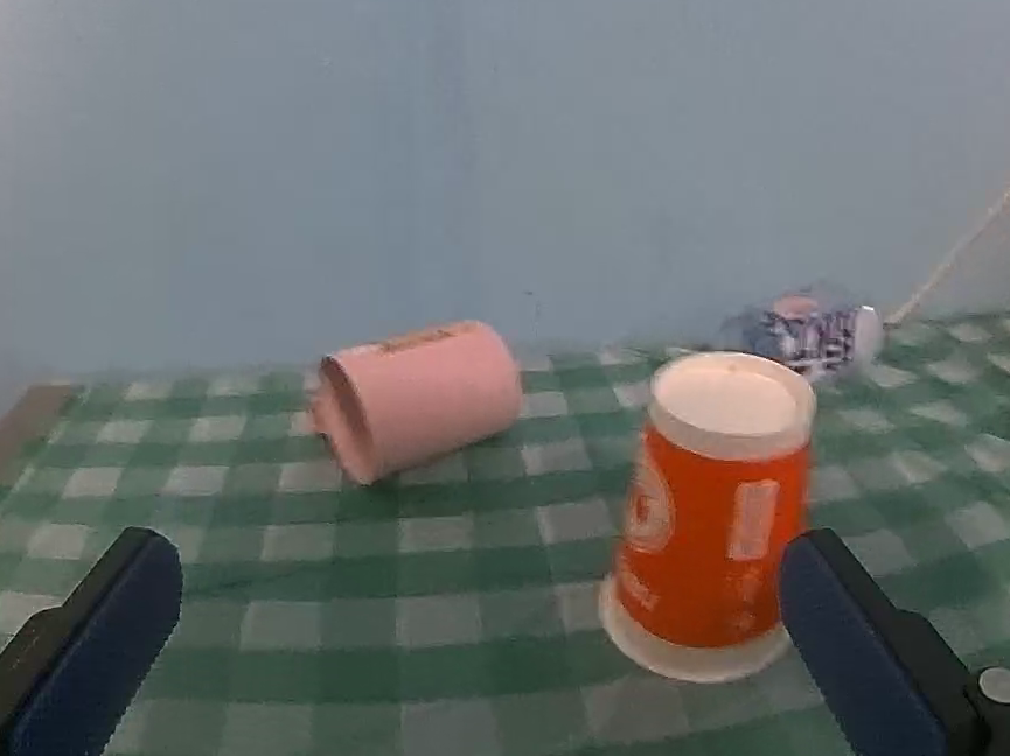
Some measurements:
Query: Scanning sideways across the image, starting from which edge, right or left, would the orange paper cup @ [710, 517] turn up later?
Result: Left.
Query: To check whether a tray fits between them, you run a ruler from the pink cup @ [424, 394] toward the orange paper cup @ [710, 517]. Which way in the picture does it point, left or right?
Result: Right.
